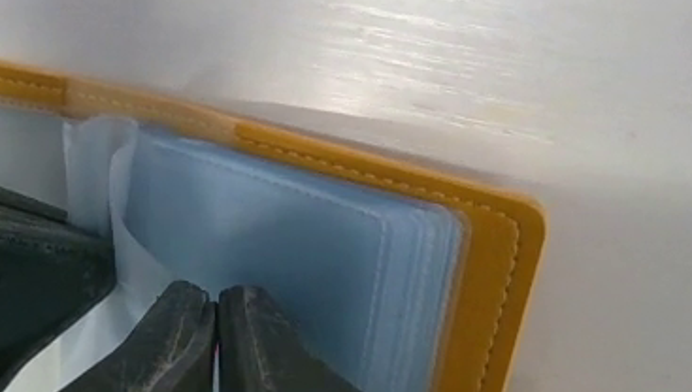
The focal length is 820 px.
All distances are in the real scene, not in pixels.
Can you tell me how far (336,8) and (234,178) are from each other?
37mm

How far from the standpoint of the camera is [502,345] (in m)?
0.158

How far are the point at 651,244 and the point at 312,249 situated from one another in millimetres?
58

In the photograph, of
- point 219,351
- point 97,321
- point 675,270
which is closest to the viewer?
point 219,351

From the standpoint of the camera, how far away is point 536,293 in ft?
0.510

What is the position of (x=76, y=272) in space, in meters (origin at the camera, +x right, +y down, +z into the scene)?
(-0.053, 0.015, 0.155)

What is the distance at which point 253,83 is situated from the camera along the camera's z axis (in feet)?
0.519

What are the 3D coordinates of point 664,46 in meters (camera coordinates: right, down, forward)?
(0.050, -0.024, 0.139)

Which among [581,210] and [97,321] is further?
[97,321]

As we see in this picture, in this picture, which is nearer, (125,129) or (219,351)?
(219,351)

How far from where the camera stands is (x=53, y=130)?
0.171 meters

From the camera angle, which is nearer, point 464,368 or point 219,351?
point 219,351

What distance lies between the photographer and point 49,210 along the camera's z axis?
0.530ft

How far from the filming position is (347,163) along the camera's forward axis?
0.510ft

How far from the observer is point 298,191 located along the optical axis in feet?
0.489

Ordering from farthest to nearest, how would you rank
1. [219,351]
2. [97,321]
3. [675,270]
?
[97,321]
[675,270]
[219,351]

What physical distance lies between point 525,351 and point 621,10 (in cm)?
6.3

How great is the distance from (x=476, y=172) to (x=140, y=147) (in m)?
0.066

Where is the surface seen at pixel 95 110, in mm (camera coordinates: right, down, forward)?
(-53, -18, 168)

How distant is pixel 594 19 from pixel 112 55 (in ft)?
0.302

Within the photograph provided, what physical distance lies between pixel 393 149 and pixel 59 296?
0.070 metres

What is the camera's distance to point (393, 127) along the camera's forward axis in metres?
0.154

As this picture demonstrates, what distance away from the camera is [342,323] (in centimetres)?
15.0
